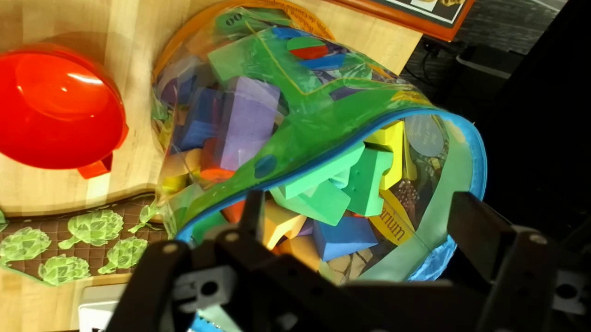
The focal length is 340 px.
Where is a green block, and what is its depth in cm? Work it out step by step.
Position in the image: (362, 189)
Edge pixels: (359, 213), (372, 149)
Apparent size = √((372 − 359)² + (213 − 149)²) = 65 px
Physical size ≈ 7.9 cm
Distance = focal length × physical size ÷ apparent size = 340 × 7.9 ÷ 65 = 41.3 cm
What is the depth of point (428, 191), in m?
0.40
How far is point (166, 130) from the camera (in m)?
0.38
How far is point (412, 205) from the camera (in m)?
0.43
